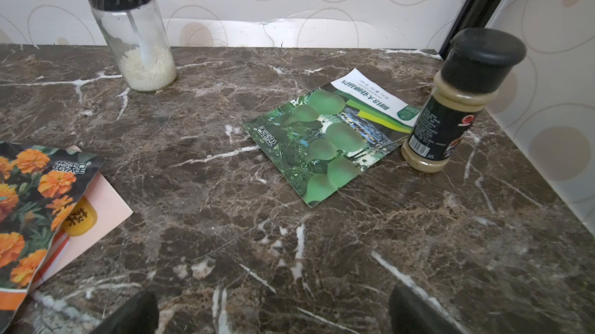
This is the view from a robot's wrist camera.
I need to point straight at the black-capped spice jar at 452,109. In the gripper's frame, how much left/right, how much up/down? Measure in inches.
The gripper should go 5.2 in right and 1.6 in up.
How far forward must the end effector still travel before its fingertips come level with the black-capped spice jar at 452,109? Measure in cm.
About 11.6 cm, forward only.
